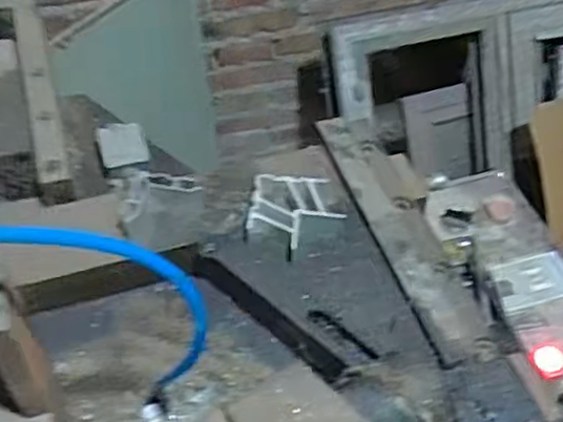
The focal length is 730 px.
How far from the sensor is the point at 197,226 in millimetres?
650

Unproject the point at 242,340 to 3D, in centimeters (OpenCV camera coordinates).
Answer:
(-3.4, 11.2, 63.0)

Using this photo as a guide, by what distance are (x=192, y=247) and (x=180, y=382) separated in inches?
4.71

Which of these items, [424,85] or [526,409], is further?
[424,85]

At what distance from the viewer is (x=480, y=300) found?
695 millimetres

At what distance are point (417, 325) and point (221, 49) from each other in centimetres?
105.2

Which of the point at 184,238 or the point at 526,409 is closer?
the point at 526,409

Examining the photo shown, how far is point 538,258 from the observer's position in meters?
0.742

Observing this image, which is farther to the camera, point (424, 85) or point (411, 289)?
point (424, 85)

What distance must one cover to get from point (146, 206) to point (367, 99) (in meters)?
0.763

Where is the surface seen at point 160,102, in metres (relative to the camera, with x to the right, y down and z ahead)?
(-0.246, -0.220, 1.482)

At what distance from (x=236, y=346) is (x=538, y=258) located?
12.94 inches

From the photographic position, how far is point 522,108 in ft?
4.591

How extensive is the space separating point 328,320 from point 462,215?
9.67 inches

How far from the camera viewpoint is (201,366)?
24.06 inches

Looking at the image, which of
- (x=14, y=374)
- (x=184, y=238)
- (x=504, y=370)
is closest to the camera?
(x=14, y=374)

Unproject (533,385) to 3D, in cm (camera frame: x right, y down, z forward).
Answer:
(19.4, 13.5, 56.0)

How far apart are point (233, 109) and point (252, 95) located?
5.2 centimetres

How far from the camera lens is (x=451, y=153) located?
4.992 feet

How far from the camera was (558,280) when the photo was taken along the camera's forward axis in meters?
0.713

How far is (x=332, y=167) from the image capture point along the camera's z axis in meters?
0.689

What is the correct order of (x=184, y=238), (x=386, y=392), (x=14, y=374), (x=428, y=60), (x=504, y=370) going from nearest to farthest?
(x=14, y=374) → (x=386, y=392) → (x=504, y=370) → (x=184, y=238) → (x=428, y=60)

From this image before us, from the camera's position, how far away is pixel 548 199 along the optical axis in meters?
1.453
